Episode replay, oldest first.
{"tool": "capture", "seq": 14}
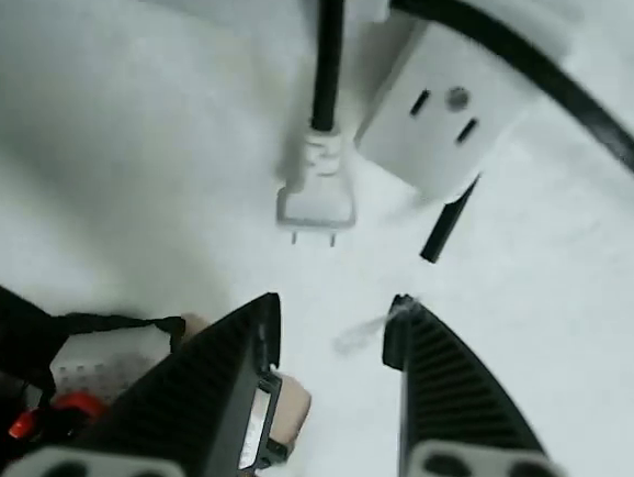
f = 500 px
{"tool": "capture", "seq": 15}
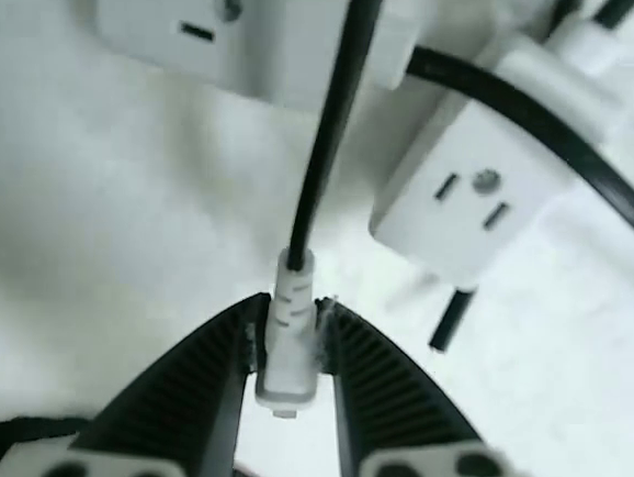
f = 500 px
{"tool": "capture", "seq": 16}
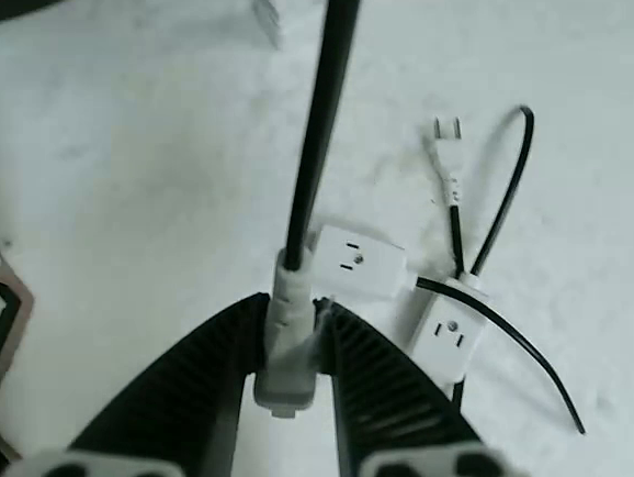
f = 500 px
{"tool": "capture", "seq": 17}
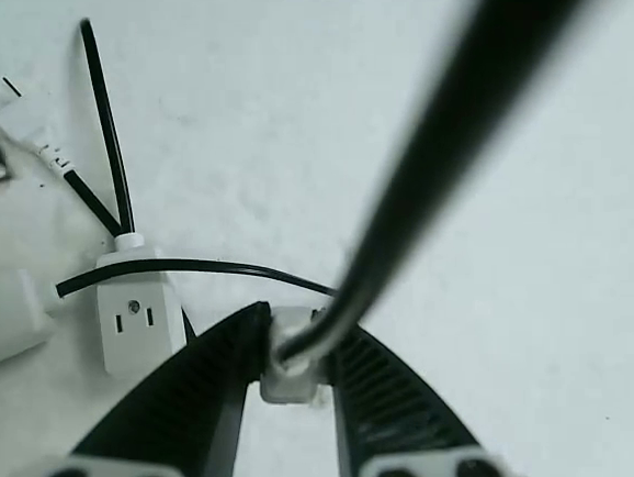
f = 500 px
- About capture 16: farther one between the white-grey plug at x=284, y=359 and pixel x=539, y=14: pixel x=539, y=14
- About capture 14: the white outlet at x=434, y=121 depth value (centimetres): 11.7
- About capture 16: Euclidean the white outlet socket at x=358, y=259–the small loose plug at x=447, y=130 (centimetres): 10.7
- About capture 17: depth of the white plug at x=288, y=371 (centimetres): 12.0
